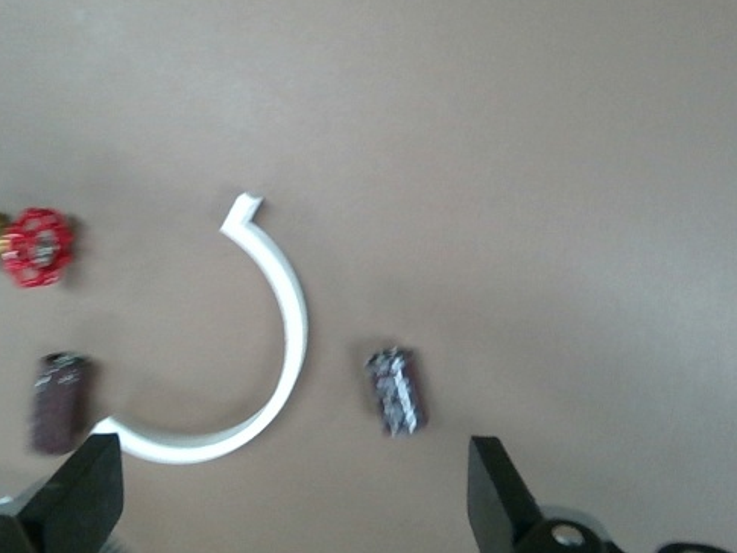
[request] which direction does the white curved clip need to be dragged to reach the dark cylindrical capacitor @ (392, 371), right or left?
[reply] right
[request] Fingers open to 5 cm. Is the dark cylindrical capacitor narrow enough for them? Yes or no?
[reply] Yes.
